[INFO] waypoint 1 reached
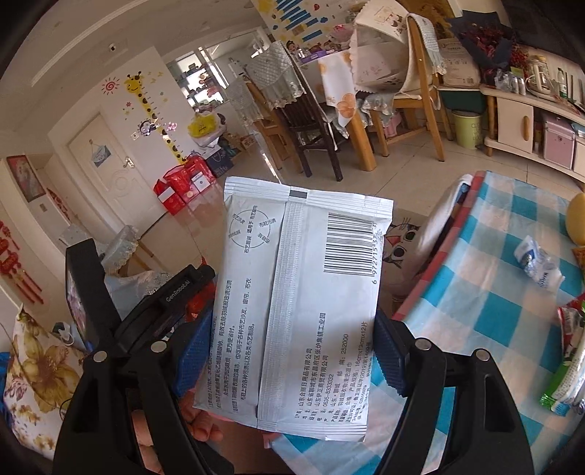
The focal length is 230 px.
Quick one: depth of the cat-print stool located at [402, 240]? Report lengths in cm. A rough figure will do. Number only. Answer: 55
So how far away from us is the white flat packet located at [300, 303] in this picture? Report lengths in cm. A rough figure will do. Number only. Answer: 10
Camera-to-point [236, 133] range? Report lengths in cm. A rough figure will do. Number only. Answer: 316
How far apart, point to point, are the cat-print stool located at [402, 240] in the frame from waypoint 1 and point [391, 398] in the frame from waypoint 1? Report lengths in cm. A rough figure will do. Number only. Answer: 45
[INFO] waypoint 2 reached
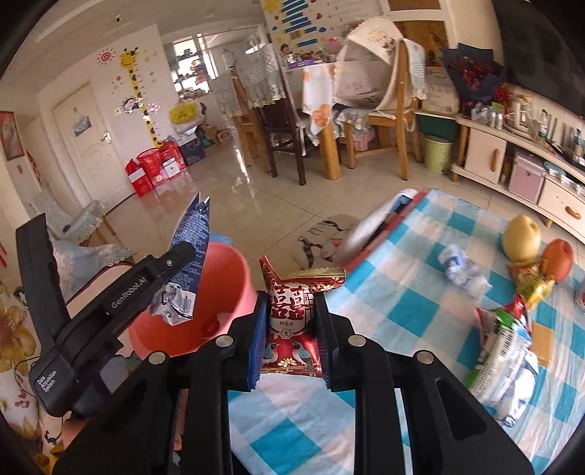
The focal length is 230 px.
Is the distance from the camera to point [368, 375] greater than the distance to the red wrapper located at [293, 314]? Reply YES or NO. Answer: NO.
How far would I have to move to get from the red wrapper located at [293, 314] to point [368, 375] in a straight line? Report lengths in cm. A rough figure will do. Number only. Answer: 5
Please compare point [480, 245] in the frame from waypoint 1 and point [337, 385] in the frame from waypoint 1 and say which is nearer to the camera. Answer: point [337, 385] in the frame from waypoint 1
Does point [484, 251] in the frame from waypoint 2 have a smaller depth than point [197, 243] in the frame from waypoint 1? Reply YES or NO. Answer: YES.
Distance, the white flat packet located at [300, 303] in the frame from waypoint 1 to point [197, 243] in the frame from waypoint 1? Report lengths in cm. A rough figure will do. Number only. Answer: 183
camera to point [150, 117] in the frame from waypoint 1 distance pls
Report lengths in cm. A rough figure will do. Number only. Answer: 226
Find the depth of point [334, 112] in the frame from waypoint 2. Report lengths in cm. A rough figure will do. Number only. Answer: 128
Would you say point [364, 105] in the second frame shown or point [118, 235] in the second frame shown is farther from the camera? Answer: point [118, 235] in the second frame shown
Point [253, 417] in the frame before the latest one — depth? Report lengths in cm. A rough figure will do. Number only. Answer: 9
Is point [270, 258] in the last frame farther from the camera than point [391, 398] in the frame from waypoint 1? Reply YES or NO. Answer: YES.
